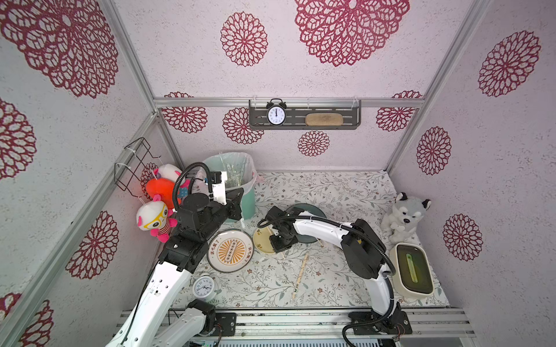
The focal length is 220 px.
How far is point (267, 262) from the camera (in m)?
0.910
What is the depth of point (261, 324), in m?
0.770
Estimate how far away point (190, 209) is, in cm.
46.8
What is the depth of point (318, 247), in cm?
94.7
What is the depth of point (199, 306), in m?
0.665
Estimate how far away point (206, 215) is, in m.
0.497
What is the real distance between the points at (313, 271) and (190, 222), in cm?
59.1
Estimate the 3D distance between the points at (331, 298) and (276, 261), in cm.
25.2
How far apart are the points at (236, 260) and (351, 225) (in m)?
0.537
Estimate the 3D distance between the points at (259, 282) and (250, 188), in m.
0.374
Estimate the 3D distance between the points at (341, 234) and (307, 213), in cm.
14.8
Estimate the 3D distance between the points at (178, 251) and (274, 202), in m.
0.666
